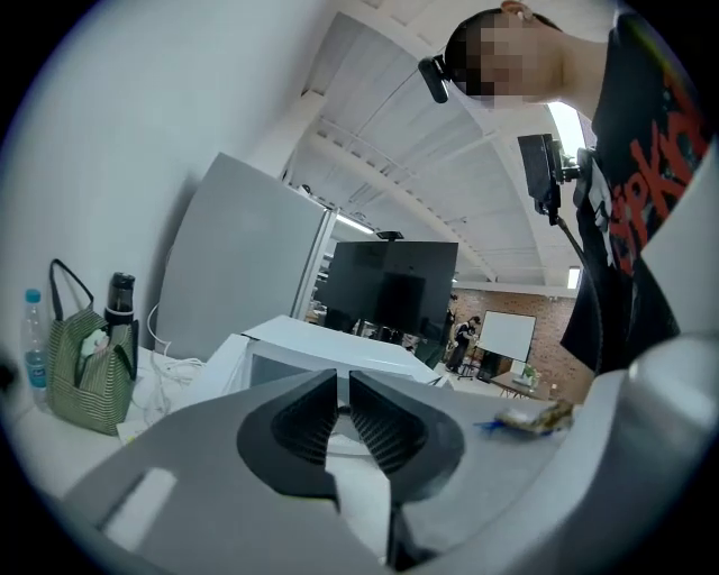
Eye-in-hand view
Estimate the camera's range to the spot at pixel (382, 276). No need to be exact. 1.4 m.
Distance from camera: which is greater, the spot at pixel (364, 186) or the spot at pixel (396, 365)? The spot at pixel (364, 186).
Is the spot at pixel (342, 192) located more distant from the camera compared to the spot at pixel (444, 317)? Yes.
I need to know which is nearer the camera, the spot at pixel (396, 182) or the spot at pixel (440, 157). The spot at pixel (440, 157).
For the log: distance between the spot at pixel (396, 182) and the spot at pixel (382, 276)? No need to be exact. 1.7 m.
